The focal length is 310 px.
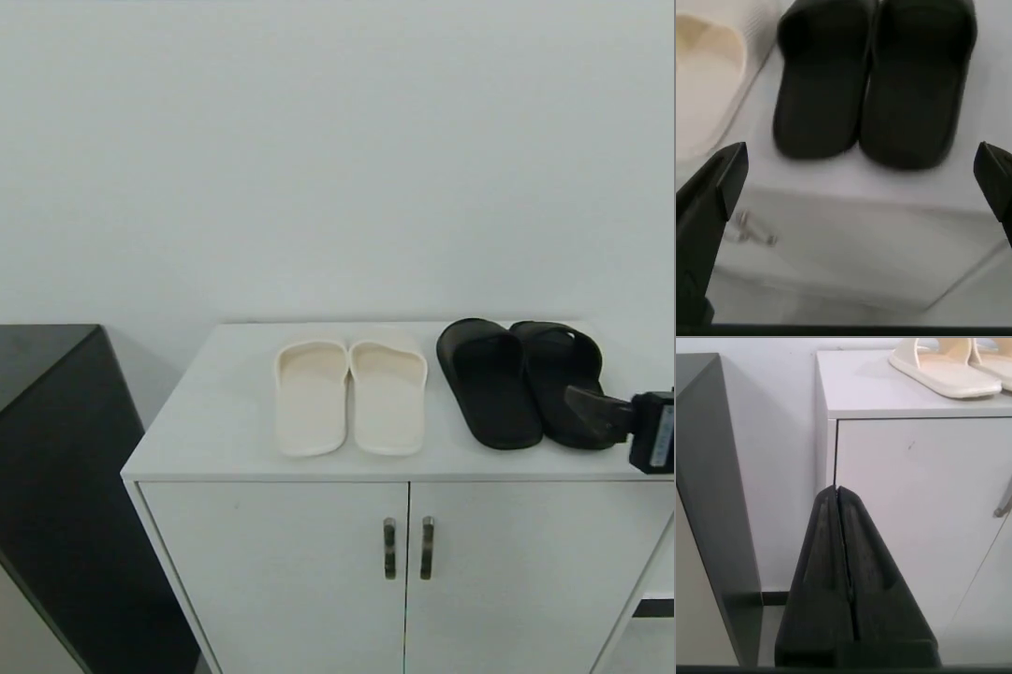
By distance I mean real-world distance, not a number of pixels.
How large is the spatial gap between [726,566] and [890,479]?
13.93 inches

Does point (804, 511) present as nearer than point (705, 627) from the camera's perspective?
No

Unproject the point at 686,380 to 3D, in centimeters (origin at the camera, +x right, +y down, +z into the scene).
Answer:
(-20.8, -16.7, 38.6)

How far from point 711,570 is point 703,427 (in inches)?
8.78

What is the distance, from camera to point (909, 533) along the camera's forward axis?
1.482ft

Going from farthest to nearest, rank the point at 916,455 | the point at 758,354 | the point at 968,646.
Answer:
1. the point at 968,646
2. the point at 758,354
3. the point at 916,455

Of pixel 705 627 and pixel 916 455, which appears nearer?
pixel 916 455

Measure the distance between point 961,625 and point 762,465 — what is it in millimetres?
537

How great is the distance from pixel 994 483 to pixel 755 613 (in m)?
0.705

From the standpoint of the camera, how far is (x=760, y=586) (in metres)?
0.922

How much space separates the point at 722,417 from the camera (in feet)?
1.727

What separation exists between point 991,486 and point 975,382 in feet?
0.424

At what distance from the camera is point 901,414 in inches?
12.84

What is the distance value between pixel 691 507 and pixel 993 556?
1.510ft

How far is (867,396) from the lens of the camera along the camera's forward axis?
0.349m

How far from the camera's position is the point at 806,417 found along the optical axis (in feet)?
1.999

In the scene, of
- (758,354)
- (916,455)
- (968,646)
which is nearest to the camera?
(916,455)

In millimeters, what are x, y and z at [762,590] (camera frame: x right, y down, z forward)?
(-259, 267, 941)

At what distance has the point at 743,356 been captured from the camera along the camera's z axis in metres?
0.524

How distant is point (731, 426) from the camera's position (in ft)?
1.935

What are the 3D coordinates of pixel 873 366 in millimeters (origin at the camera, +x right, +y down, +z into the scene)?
(41, -201, 448)

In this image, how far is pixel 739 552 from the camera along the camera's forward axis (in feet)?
2.158

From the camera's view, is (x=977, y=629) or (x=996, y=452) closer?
(x=996, y=452)
